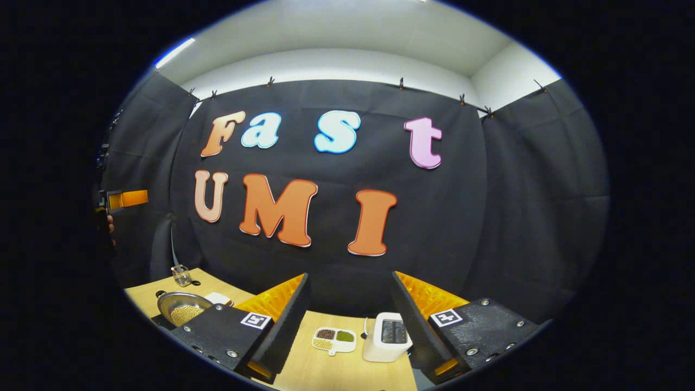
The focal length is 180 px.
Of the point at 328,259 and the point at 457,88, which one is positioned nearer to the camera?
the point at 328,259

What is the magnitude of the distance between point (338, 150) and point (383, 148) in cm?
19.2

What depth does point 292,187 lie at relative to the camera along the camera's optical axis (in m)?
0.717

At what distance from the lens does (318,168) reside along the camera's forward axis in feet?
2.358

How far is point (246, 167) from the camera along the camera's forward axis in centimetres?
73.7

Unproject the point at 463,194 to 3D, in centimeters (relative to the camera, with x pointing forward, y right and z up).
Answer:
(69.2, 53.9, 2.9)

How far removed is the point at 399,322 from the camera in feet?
1.458

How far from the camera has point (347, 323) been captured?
0.594 metres

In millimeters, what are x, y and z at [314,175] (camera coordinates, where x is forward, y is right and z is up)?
(718, -145, 114)

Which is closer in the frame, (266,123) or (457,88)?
(266,123)

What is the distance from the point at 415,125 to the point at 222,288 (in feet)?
4.495

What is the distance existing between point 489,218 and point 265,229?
107.9cm

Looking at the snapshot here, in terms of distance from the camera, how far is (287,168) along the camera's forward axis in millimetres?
726

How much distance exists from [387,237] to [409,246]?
4.19 inches

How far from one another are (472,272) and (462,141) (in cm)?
76.5

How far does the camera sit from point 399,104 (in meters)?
0.737

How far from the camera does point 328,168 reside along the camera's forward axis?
0.717 metres

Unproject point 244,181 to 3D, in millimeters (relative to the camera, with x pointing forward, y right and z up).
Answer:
(730, -505, 98)

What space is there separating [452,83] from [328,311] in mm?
2447

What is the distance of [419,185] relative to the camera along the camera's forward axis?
703 millimetres

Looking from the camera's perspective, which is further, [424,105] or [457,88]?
[457,88]
